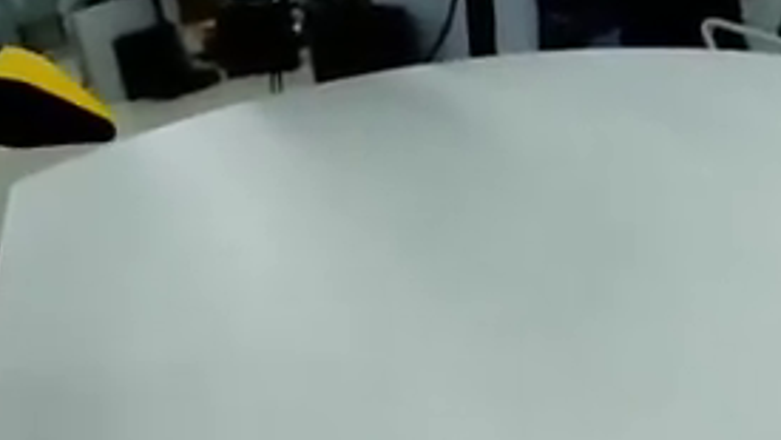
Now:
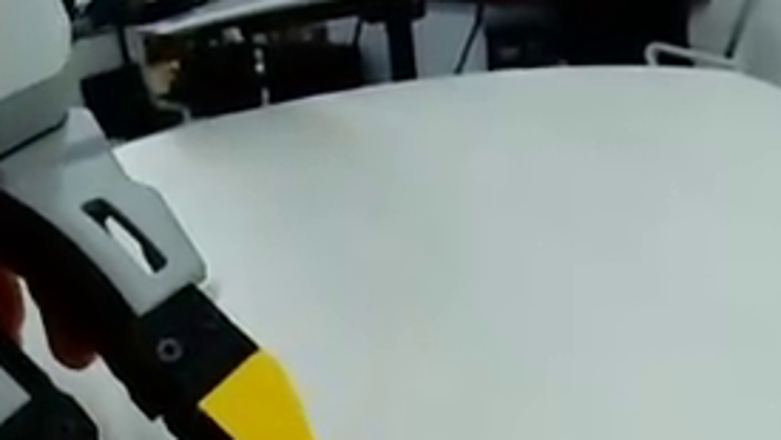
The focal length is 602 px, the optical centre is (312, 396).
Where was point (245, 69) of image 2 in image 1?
[283, 29]
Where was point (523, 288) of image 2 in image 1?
[699, 327]
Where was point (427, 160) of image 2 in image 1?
[552, 154]
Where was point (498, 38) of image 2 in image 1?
[549, 4]
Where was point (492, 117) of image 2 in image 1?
[599, 105]
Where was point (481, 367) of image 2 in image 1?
[682, 429]
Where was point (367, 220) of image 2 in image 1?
[513, 227]
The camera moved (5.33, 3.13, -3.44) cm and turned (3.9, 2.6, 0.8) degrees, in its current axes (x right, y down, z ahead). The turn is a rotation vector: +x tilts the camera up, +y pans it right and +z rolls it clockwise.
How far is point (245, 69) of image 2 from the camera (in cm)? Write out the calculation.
In image 1: (283, 29)
Lens distortion: too large to triangulate
Depth by eye ≈ 283.9 cm
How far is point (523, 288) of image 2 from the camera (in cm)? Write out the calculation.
In image 1: (699, 327)
Lens distortion: too large to triangulate
Depth by eye ≈ 24.6 cm
